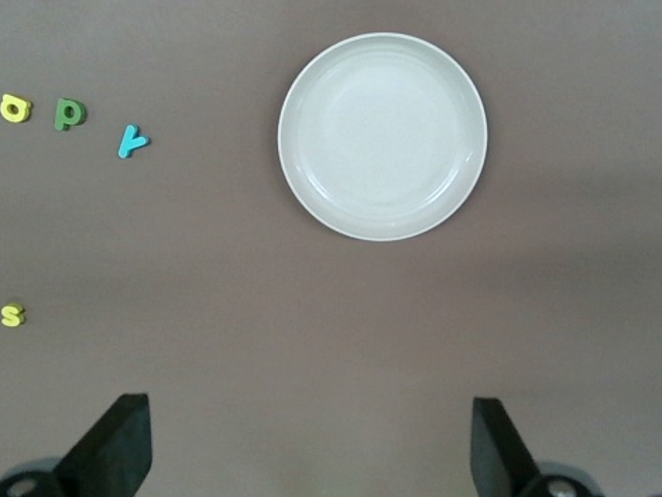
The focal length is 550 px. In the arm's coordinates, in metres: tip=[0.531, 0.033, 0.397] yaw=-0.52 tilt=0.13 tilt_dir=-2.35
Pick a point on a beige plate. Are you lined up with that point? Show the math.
Beige plate: at (381, 134)
Going straight down, the gripper lands at: (350, 177)
Error right in the image ≈ 0.032 m
Error up in the image ≈ 0.043 m
Image right, in the arm's axes = (cos(yaw), sin(yaw)) = (cos(-0.52), sin(-0.52)) = (0.868, -0.497)
Image up, in the arm's axes = (-sin(yaw), cos(yaw)) = (0.497, 0.868)
Move = error right * image right + error up * image up = 0.032 * (0.868, -0.497) + 0.043 * (0.497, 0.868) = (0.049, 0.021) m
New position = tip + move = (0.531, 0.033) + (0.049, 0.021) = (0.580, 0.054) m
Distance to move = sqrt(0.049^2 + 0.021^2) = 0.053 m
Lined up (within 0.02 m)? 0.053 >= 0.02, so no
